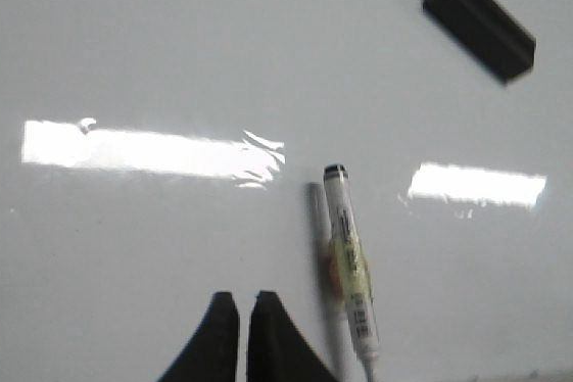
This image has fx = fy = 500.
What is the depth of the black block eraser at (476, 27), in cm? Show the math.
True size ~ 5.0 cm
Edges: (459, 45), (500, 5)
Size in the image = sqrt((500 - 459)**2 + (45 - 5)**2) = 57 px
Distance from the camera = focal length * true size / size in the image = 500 * 5.0 / 57 = 43.9 cm
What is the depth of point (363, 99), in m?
0.371
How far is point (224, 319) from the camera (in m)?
0.096
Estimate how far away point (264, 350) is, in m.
0.088
